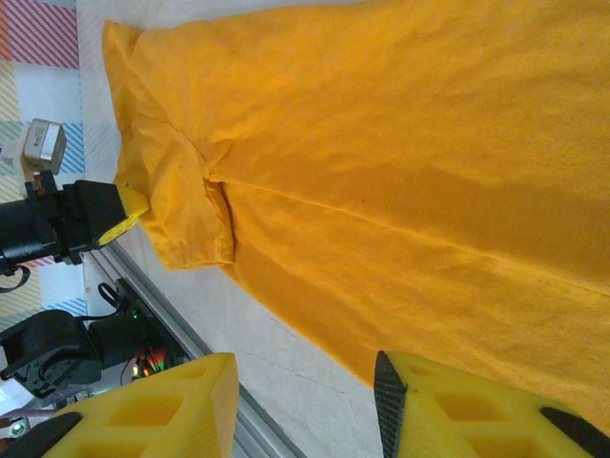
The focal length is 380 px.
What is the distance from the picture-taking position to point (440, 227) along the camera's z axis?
177 mm

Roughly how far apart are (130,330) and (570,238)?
0.479 meters

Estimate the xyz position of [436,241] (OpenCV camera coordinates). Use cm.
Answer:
(6.6, 0.6, 18.2)

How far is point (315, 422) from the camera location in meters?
0.280

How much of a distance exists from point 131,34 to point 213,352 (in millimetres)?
335

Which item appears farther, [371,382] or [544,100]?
[371,382]

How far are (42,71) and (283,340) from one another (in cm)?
59.1

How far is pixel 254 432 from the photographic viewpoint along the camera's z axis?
1.145 ft

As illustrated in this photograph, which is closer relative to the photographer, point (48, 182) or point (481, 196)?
point (481, 196)

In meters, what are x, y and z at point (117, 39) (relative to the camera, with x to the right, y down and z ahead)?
(-0.191, -0.199, 0.387)

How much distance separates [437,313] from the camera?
189 millimetres

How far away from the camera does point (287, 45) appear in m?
0.231

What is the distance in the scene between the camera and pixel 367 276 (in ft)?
0.713

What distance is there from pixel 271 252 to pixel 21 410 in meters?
0.344

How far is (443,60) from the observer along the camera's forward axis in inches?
6.58

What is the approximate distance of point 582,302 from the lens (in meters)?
0.143

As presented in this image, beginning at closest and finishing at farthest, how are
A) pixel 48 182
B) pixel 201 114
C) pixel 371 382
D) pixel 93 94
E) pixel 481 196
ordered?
pixel 481 196 < pixel 371 382 < pixel 201 114 < pixel 48 182 < pixel 93 94

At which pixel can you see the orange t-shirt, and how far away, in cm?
[381, 172], 19.9 cm
